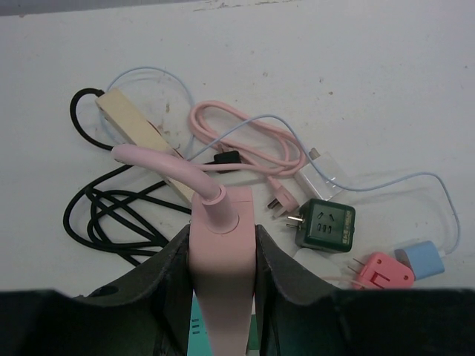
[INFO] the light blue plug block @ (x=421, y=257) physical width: 4.5 centimetres
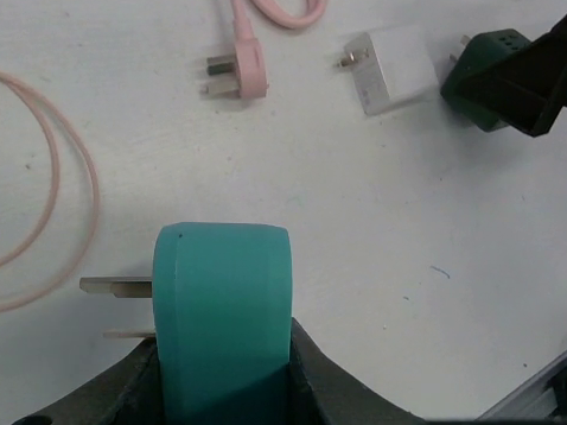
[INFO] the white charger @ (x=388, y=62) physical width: 6.0 centimetres
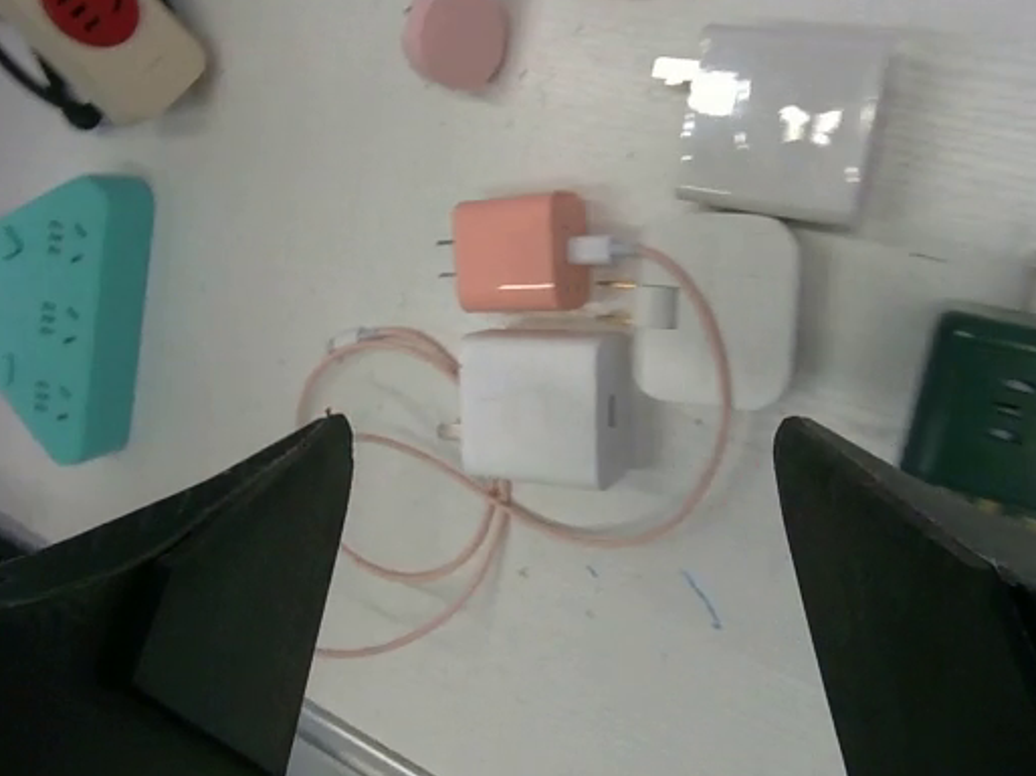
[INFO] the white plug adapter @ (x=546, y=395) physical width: 6.2 centimetres
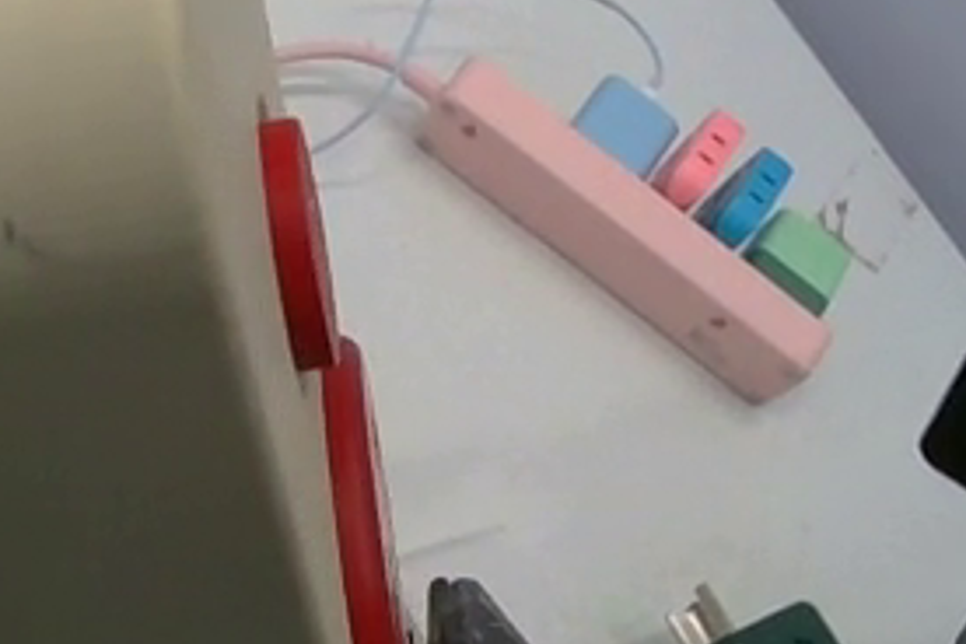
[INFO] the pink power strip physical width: 4.4 centimetres
